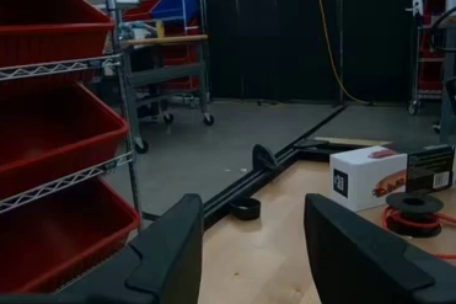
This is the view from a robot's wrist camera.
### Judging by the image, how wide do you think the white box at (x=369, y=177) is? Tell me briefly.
10.6 centimeters or so.

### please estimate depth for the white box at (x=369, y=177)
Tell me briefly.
Roughly 55.7 centimeters.

